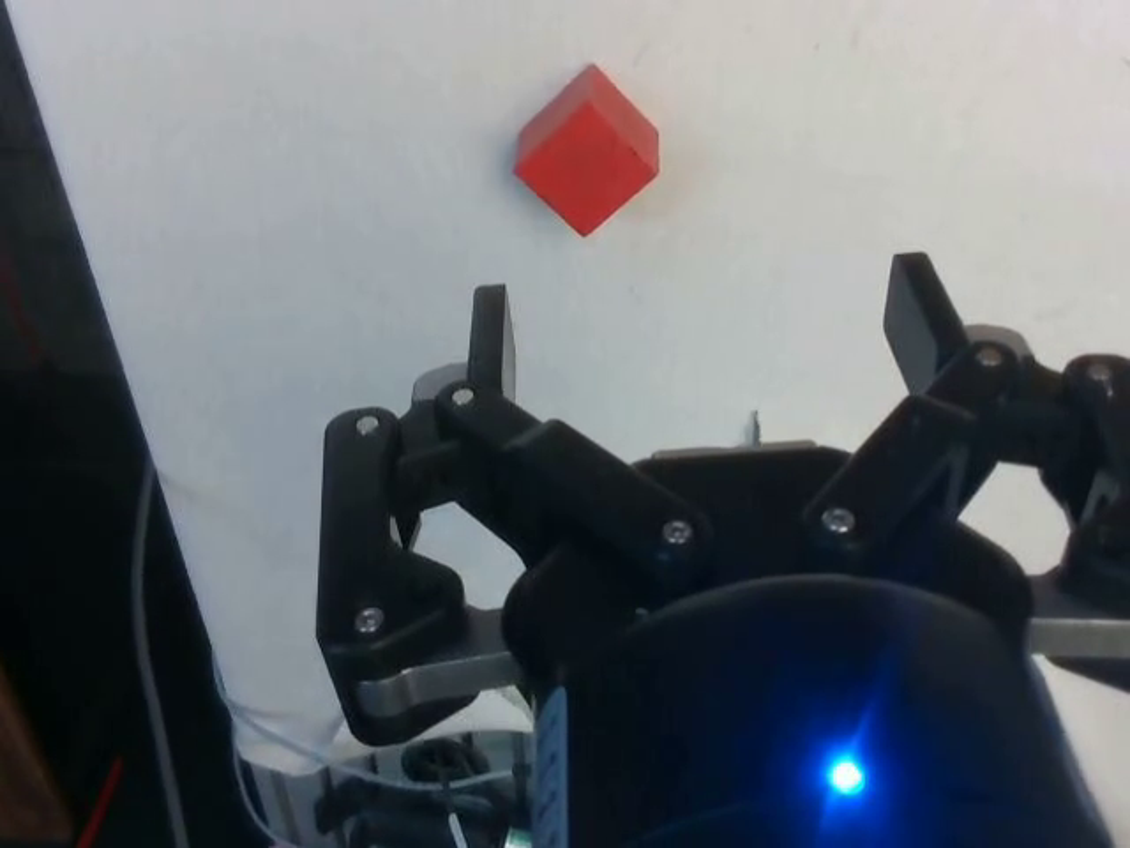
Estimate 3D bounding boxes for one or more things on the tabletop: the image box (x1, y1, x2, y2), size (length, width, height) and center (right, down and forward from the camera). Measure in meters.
1. red cube: [514, 65, 659, 235], [0.053, 0.052, 0.052], [0.011, -0.135, 0.517] m

